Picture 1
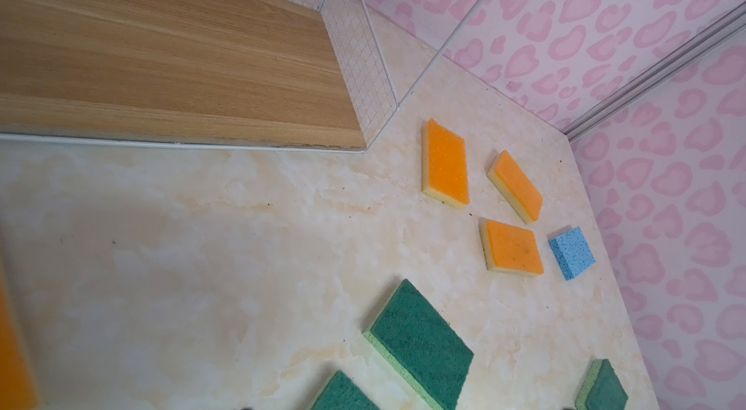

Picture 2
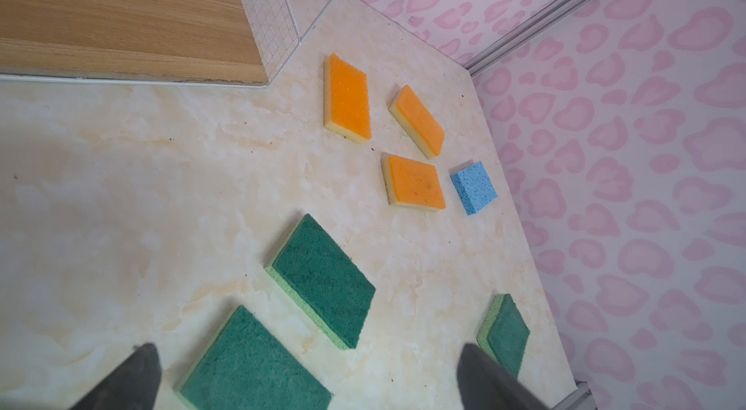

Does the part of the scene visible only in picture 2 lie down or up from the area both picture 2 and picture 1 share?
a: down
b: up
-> a
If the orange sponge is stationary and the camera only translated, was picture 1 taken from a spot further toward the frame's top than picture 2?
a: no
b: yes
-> b
